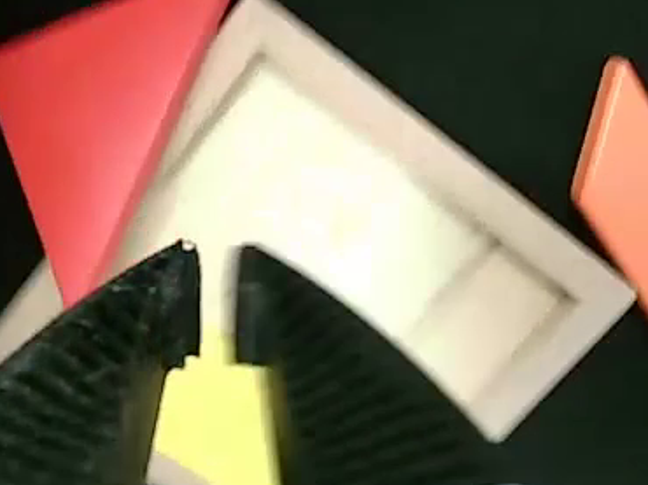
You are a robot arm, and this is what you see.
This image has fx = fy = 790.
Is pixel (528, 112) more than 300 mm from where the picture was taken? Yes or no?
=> no
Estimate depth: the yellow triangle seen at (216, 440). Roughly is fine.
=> Somewhere near 223 mm.
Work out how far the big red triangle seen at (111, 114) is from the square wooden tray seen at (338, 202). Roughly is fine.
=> Looks like 62 mm.
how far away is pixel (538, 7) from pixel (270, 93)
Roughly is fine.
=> They're about 70 mm apart.
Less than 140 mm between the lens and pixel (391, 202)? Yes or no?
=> no
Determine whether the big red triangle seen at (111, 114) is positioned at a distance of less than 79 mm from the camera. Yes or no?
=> no
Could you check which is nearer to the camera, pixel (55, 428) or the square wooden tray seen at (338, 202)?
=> Looks like pixel (55, 428).
